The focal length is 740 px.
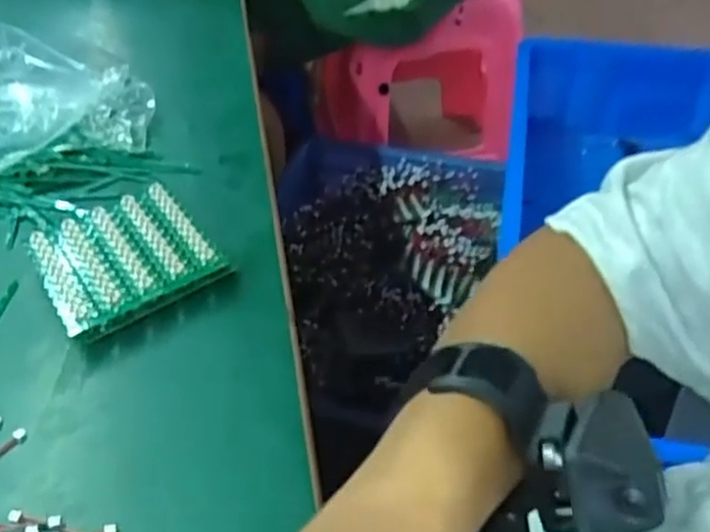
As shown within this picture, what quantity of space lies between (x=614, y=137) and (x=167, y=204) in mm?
878

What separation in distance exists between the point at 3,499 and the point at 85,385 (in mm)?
64

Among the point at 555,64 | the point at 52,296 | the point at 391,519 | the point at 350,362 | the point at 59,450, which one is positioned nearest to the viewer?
the point at 391,519

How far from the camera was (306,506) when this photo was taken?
33.1cm

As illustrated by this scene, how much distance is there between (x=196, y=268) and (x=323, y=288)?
518 mm

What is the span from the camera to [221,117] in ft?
1.718

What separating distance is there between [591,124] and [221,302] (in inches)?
33.96

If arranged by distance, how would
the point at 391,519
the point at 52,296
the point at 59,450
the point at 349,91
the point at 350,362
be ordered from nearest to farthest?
1. the point at 391,519
2. the point at 59,450
3. the point at 52,296
4. the point at 350,362
5. the point at 349,91

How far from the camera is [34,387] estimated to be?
36.2 cm

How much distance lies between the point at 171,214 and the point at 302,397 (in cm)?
13.6

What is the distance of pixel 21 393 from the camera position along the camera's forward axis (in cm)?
35.9

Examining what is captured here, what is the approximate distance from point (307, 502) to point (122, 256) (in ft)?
0.546

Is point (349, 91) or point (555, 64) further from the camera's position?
point (349, 91)

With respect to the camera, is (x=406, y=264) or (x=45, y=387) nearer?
(x=45, y=387)

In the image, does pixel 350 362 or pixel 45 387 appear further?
pixel 350 362

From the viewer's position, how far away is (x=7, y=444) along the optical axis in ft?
1.099

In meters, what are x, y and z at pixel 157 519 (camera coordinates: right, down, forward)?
(-0.086, 0.109, 0.319)

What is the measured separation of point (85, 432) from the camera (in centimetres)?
34.3

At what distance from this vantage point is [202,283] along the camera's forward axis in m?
0.393

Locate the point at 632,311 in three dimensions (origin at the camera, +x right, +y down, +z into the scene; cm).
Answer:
(12.5, 2.0, 34.0)

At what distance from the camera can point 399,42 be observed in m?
1.191

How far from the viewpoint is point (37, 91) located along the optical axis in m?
0.494

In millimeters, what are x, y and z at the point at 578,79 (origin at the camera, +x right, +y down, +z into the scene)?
(318, -267, 1055)
